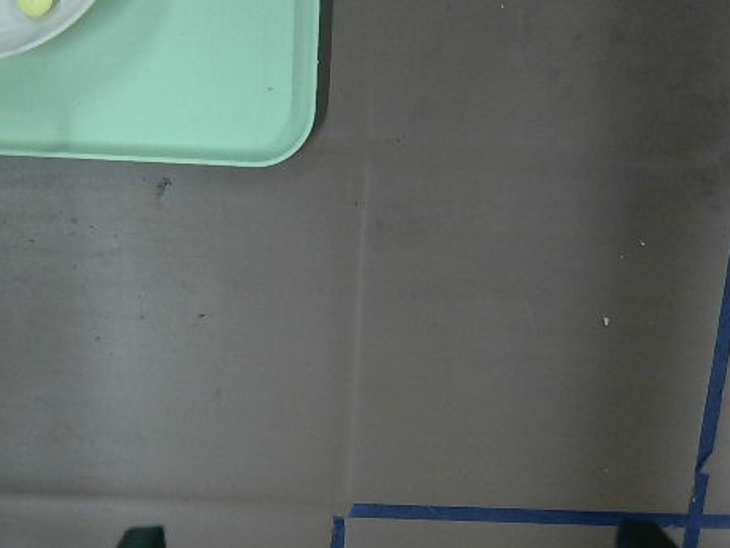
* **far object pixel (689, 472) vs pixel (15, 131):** Pixel (689, 472)
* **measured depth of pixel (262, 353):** 46.2cm
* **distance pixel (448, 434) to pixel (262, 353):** 13.1cm
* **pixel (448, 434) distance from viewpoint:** 48.0cm
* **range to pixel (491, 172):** 44.6cm
